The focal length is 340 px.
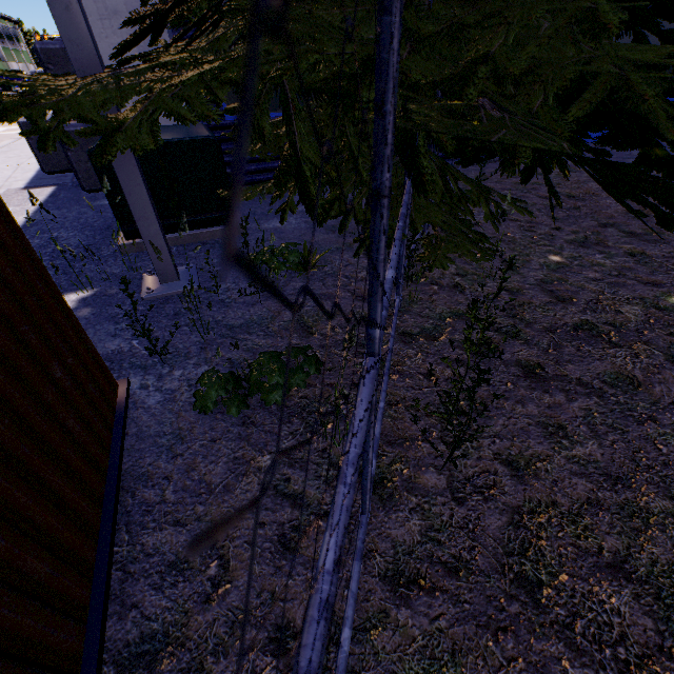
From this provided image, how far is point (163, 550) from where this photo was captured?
1624 mm

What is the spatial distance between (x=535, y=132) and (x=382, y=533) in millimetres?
1846

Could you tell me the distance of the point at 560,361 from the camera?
8.39 ft

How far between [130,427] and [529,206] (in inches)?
226

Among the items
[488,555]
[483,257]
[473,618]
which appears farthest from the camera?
[483,257]

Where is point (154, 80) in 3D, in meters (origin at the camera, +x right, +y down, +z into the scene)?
(-1.19, -1.67, 2.20)

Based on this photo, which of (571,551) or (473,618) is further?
(571,551)

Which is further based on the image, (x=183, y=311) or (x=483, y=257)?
(x=183, y=311)

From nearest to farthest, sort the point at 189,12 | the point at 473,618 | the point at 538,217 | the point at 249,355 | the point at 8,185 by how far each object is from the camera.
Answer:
the point at 473,618 → the point at 189,12 → the point at 249,355 → the point at 538,217 → the point at 8,185

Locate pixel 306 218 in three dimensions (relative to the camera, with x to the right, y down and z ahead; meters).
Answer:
(-0.43, -1.69, 4.80)

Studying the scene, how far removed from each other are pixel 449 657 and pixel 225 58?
274 cm

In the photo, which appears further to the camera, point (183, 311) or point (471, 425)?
point (183, 311)

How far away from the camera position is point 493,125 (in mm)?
1208

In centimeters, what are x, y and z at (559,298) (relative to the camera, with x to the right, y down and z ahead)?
(214, -37, 323)

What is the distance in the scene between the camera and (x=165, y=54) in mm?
2576

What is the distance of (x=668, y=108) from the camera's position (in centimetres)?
162

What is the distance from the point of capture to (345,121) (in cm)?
224

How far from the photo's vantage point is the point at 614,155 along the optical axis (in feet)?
24.1

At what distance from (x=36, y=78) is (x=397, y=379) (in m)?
3.20

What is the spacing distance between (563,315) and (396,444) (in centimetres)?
212

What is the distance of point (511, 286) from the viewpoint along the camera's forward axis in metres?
3.43

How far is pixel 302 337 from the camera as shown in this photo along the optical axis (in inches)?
113

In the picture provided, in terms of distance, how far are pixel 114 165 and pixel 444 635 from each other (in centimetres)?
362
